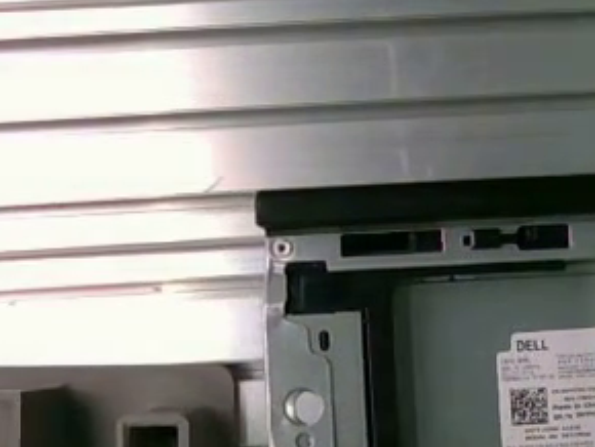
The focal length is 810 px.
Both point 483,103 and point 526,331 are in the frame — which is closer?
point 526,331

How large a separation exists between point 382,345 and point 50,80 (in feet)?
0.88

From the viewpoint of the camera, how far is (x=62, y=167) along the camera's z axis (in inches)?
16.18

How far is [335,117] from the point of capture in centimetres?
39.4

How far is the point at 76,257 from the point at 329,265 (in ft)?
0.72

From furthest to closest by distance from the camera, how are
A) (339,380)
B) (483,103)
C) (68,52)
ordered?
(68,52) > (483,103) > (339,380)

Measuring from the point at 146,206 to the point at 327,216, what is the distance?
0.20m

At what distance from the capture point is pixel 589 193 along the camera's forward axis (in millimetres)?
206

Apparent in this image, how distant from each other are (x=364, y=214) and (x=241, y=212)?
0.608ft

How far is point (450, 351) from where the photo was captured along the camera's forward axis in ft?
0.71

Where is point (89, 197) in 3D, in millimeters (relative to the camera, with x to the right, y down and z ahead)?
(-96, -11, 407)

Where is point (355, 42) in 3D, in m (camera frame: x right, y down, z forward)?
(0.029, -0.086, 0.398)

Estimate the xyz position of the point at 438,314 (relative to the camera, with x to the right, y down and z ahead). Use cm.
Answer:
(3.8, 2.5, 21.8)

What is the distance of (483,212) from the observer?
0.690 ft

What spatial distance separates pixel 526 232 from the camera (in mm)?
209

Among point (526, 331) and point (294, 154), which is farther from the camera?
point (294, 154)

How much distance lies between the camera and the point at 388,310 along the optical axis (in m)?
0.21

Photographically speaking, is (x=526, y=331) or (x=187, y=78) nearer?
(x=526, y=331)

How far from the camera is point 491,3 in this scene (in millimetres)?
391

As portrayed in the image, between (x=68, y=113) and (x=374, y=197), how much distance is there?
0.24 meters

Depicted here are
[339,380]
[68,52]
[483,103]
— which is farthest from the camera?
[68,52]

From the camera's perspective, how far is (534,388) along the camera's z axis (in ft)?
0.70

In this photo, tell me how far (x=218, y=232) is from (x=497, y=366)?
8.05 inches
